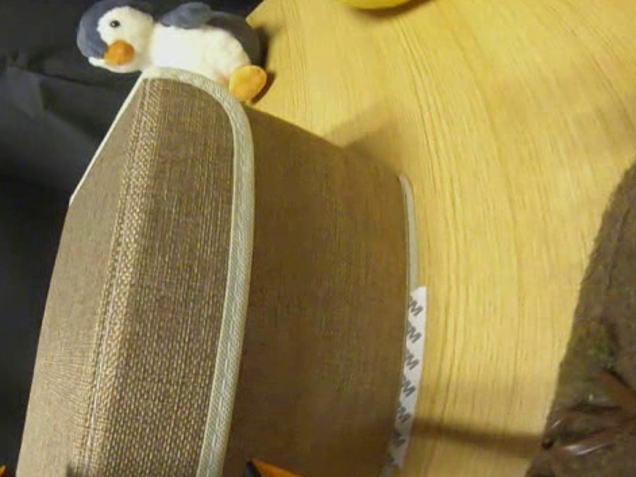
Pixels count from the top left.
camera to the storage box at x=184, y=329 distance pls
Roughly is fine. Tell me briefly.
The storage box at x=184, y=329 lies at roughly 14 cm from the camera.
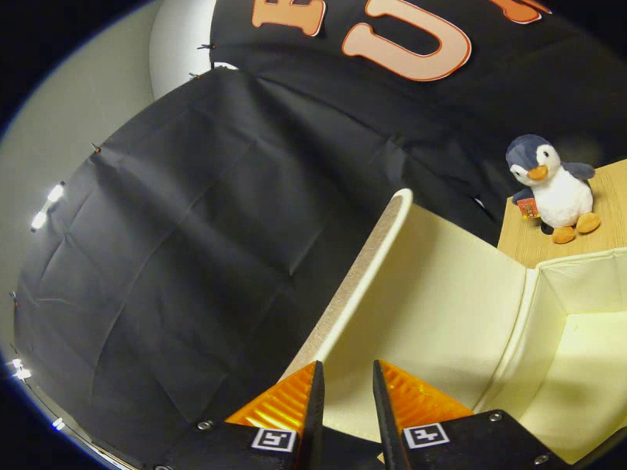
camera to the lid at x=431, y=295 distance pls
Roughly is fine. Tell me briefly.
The lid at x=431, y=295 lies at roughly 18 cm from the camera.
